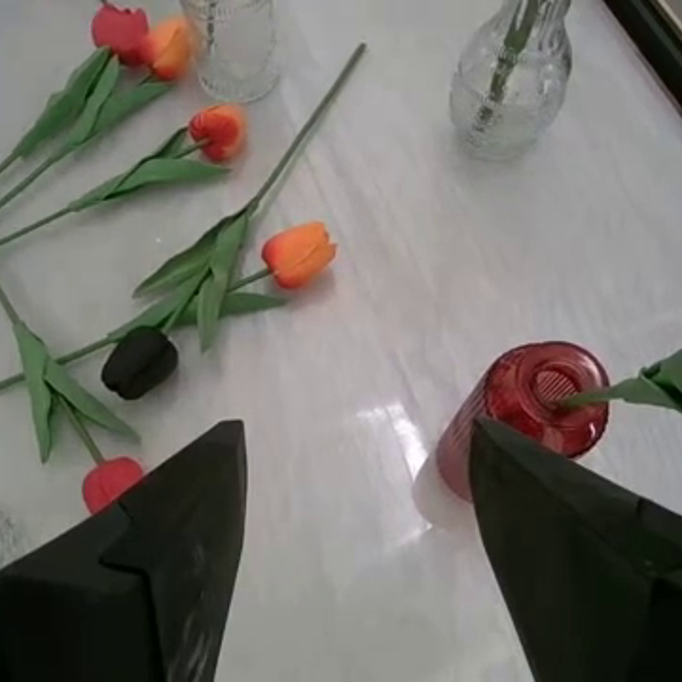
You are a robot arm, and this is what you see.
Seen from the camera, does reaching the orange tulip @ <300, 249> from its left put the hand between the red tulip @ <107, 476> and the orange tulip @ <300, 249>? Format: JSON
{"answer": "yes"}

Would shifting the leaf @ <35, 357> a little to the right in the picture bring it closer to the orange tulip @ <300, 249> there? Format: JSON
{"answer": "yes"}

To keep the red vase @ <552, 370> in view, which half of the photo should you cover, the left or right? Format: JSON
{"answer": "left"}

With focus locked on the leaf @ <35, 357>, does the red vase @ <552, 370> sit in front of the focus or behind the focus? Format: JSON
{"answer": "in front of the focus"}

Which way should the wrist camera pan, right or left, to push the red tulip @ <107, 476> out of the image soonest? Format: JSON
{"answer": "right"}

From the camera's view, which of right or left makes the statement 'the leaf @ <35, 357> lies to the ___ of the red vase @ <552, 370>' untrue? Format: JSON
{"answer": "right"}

